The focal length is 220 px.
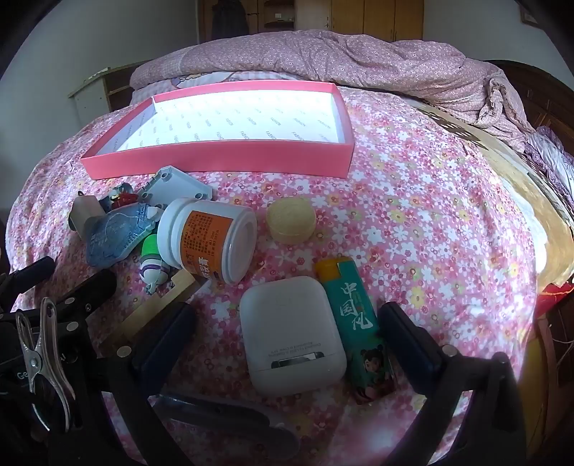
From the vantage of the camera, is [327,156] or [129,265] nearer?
[129,265]

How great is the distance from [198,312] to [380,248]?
11.5 centimetres

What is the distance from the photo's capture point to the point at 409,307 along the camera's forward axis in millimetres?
109

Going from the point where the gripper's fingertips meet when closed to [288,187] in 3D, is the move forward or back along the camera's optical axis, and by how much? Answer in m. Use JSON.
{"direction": "forward", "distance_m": 0.031}

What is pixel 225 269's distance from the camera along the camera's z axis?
0.09 meters

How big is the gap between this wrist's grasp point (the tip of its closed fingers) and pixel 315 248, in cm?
3.6

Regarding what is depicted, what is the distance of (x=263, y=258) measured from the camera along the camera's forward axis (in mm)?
128

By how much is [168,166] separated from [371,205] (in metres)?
0.17

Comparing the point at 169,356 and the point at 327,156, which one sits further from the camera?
the point at 327,156

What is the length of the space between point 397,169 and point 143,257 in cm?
21.1

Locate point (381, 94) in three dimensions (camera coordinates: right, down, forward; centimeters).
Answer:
(24.6, -38.2, 44.4)

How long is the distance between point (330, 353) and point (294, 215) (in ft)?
0.27

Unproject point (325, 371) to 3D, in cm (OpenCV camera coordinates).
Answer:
(1.6, 5.4, 7.9)

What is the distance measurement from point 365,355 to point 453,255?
101 mm

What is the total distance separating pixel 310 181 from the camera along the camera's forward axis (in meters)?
0.16

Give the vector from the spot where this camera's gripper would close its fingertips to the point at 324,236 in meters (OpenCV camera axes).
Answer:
(0.022, -0.040, 0.008)

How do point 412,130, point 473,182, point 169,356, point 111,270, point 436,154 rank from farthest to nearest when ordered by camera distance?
point 412,130
point 436,154
point 473,182
point 111,270
point 169,356

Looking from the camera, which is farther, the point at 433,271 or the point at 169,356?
the point at 433,271

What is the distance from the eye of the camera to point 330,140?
0.654 ft

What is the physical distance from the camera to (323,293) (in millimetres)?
101

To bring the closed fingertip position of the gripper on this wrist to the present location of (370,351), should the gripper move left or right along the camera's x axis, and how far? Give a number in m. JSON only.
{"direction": "right", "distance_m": 0.038}

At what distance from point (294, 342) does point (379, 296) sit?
58 millimetres

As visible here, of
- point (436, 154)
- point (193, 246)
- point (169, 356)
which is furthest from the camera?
point (436, 154)

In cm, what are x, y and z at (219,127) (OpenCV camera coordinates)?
(-7.6, -12.8, 21.7)

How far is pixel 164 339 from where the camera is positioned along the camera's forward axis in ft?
0.24

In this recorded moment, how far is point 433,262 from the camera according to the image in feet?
0.41

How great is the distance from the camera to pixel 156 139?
0.690 feet
